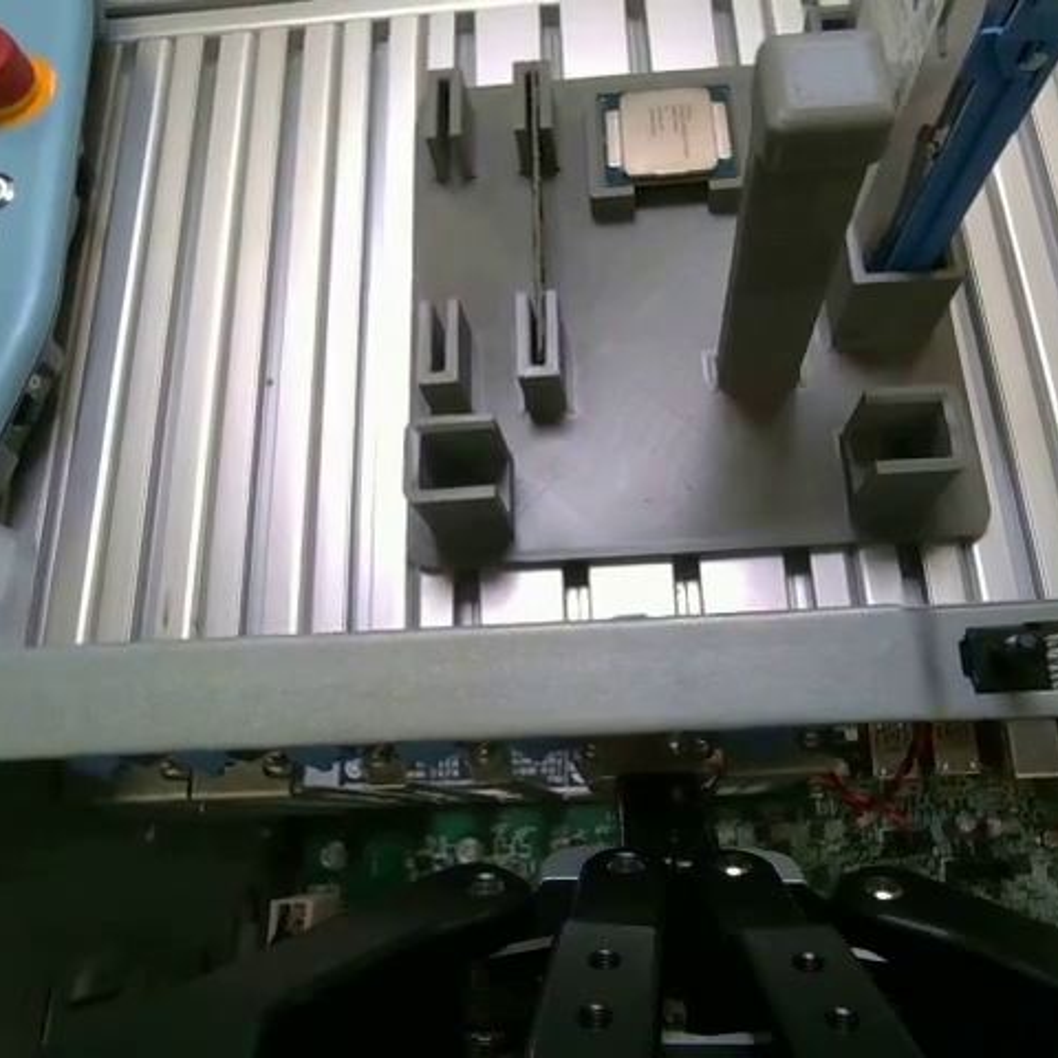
The processor chip @ (666, 126) appears at a camera distance of 346 mm.
The processor chip @ (666, 126) is approximately 39 mm in width.
